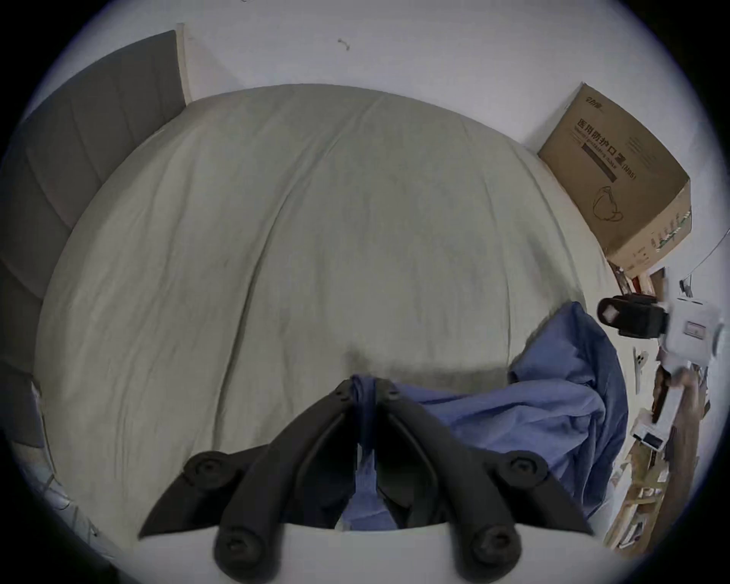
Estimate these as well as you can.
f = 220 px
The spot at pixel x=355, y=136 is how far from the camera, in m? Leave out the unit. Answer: 0.311
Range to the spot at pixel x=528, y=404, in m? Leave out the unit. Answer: 0.149
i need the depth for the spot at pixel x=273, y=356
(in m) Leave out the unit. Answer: 0.152
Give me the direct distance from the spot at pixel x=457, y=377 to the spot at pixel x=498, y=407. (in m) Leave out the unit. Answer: 0.048
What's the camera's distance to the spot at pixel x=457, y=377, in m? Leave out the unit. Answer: 0.170
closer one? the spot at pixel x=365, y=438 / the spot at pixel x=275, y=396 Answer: spot at pixel x=365, y=438
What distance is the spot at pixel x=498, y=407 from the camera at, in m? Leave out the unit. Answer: 0.147
